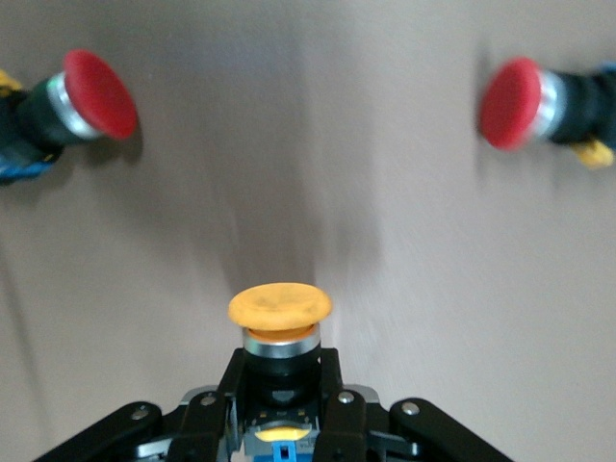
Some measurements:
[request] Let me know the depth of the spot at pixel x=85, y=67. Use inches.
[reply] That's 6.0 in.
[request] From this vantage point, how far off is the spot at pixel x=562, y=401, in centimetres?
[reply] The depth is 21.0 cm.
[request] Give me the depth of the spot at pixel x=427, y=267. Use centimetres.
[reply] Looks like 19.5 cm.
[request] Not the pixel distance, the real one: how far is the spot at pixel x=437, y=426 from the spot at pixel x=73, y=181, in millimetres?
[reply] The distance is about 195 mm.
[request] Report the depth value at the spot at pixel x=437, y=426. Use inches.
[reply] Approximately 3.9 in.
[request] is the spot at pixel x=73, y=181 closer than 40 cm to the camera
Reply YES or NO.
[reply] YES
